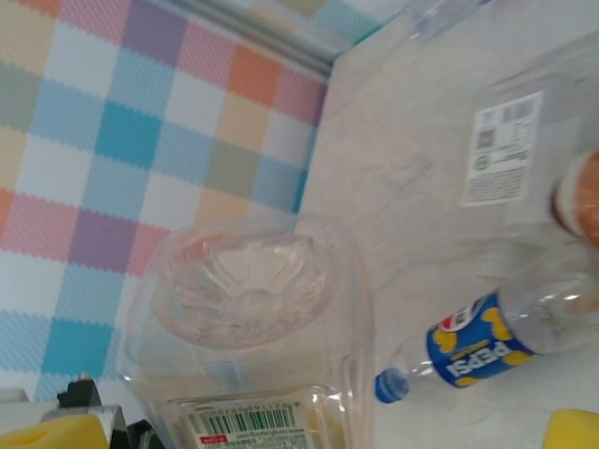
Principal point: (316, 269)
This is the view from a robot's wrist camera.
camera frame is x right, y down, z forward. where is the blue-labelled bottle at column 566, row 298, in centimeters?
[15.3, 1.8, 26.8]

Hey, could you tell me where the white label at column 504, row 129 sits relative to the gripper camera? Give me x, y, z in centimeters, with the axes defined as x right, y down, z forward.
[14.9, -11.2, 34.7]

